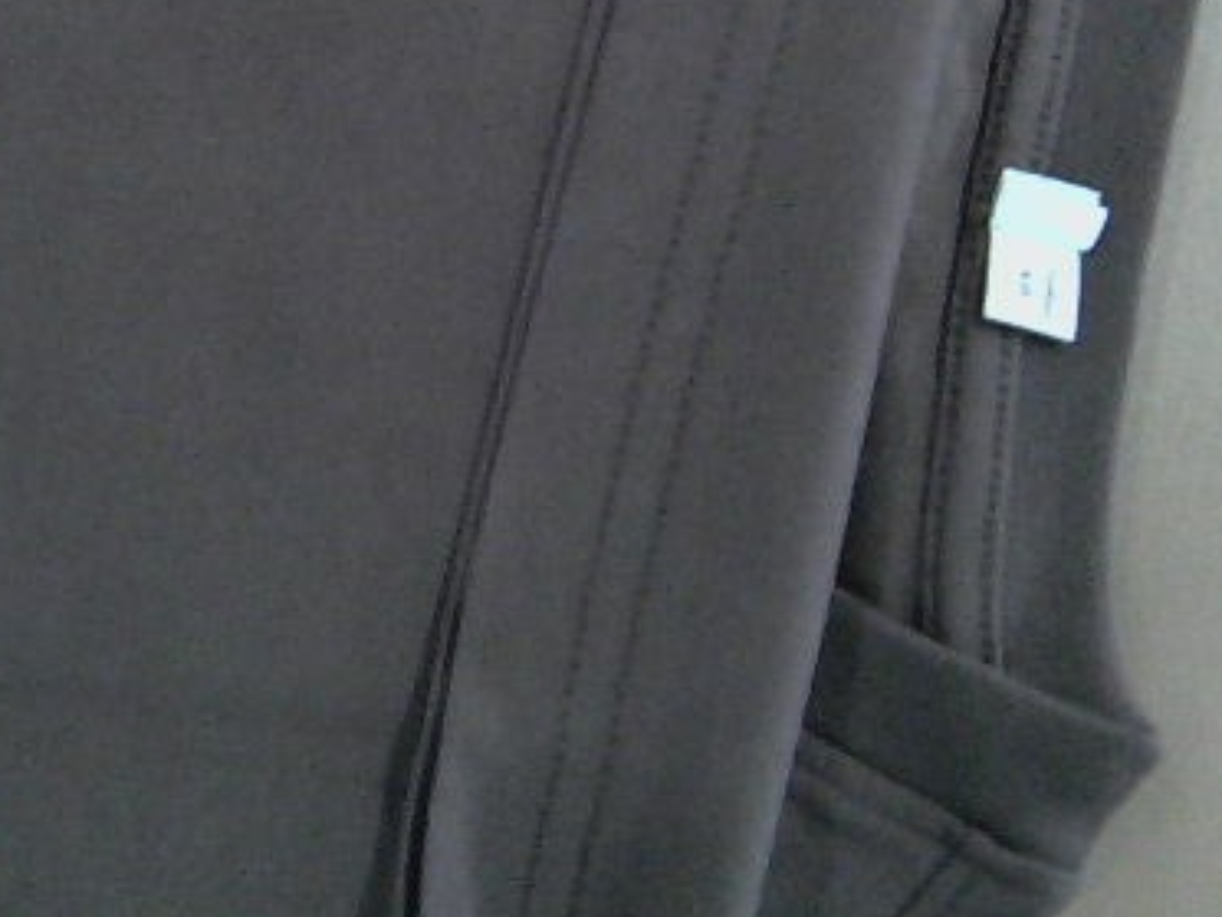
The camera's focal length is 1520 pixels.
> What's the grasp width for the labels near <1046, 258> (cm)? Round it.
1
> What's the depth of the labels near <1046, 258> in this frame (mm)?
183
